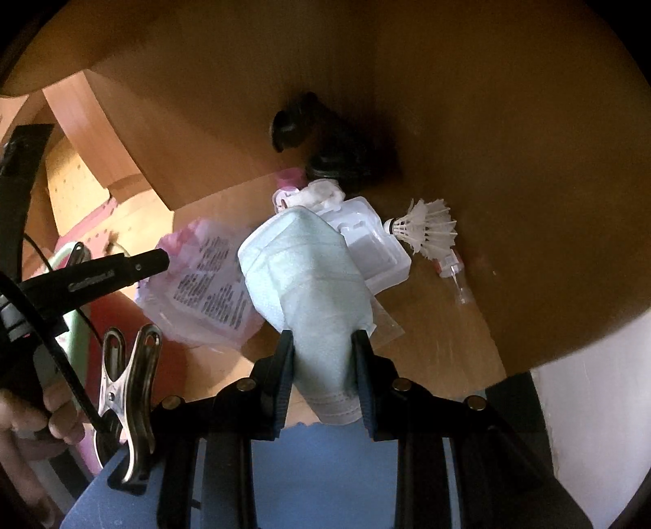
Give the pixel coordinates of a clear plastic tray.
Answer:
[366,240]

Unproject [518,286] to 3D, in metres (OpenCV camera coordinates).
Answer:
(0.171, 0.016, 0.164)

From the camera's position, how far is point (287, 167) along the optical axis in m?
0.380

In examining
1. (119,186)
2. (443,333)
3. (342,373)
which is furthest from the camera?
(119,186)

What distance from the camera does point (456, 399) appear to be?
0.197 m

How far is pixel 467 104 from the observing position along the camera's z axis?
14.8 cm

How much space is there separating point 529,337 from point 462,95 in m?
0.219

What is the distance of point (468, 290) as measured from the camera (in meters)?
0.240

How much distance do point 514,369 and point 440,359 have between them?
0.086 metres

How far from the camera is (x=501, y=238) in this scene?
17.6 cm

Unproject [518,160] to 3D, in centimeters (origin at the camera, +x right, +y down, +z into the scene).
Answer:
(14.4, -7.8, 12.4)

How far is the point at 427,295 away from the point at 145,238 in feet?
2.221

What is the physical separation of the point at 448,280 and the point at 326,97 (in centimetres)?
28.5

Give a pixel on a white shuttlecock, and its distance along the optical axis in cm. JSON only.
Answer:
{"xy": [427, 232], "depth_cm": 23.8}

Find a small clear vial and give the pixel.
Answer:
(454, 272)

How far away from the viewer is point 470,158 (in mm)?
181

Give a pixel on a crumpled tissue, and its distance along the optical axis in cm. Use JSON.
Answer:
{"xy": [321, 193], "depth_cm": 31.3}

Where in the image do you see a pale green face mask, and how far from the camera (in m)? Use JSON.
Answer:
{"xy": [313, 277], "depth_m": 0.133}

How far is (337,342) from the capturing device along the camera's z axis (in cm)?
11.3

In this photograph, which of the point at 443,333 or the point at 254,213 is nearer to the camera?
the point at 443,333

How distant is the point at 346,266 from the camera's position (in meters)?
0.147

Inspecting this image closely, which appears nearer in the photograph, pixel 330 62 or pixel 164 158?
pixel 330 62
